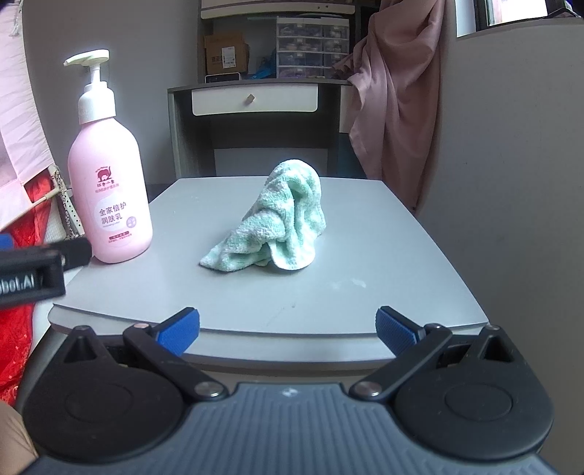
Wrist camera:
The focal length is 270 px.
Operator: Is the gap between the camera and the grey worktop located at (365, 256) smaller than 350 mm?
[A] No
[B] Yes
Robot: B
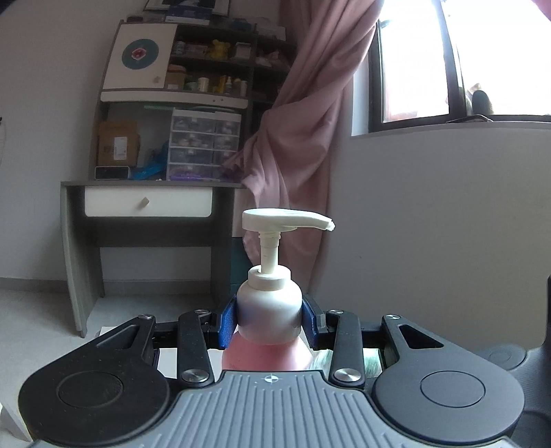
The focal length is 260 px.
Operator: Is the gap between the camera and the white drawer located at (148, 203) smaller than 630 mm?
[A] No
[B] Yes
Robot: A
